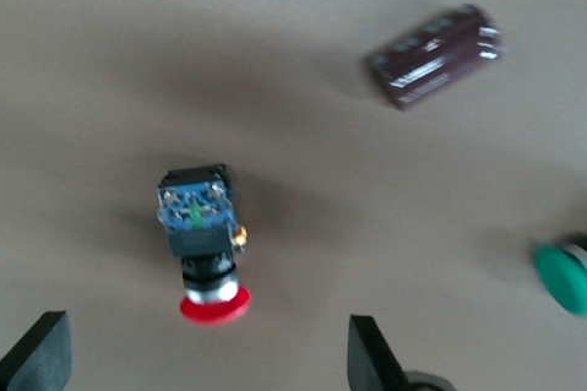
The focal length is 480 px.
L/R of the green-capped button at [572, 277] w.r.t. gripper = right
